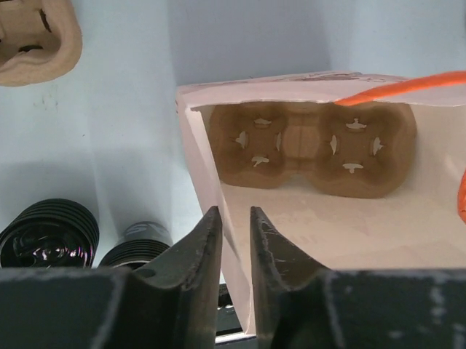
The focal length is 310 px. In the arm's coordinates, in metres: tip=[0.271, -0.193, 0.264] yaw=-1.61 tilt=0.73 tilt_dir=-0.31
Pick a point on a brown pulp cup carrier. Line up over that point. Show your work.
Brown pulp cup carrier: at (311, 145)
Going straight down, the gripper lands at: (190, 153)
Offset right in the image: about 0.129 m
Offset up in the image: about 0.013 m
Image right, in the arm's axes = (cos(yaw), sin(yaw)) = (cos(-1.61), sin(-1.61)) = (-0.039, -0.999)
Image up, in the arm's axes = (-sin(yaw), cos(yaw)) = (0.999, -0.039)
Move = offset right * image right + offset up * image up = 0.129 * (-0.039, -0.999) + 0.013 * (0.999, -0.039) = (0.008, -0.129) m
Target = tip + move = (0.271, -0.193) + (0.008, -0.129) = (0.279, -0.322) m
Distance to move = sqrt(0.008^2 + (-0.129)^2) = 0.129 m
Lined up already (within 0.02 m)? 0.129 >= 0.02, so no
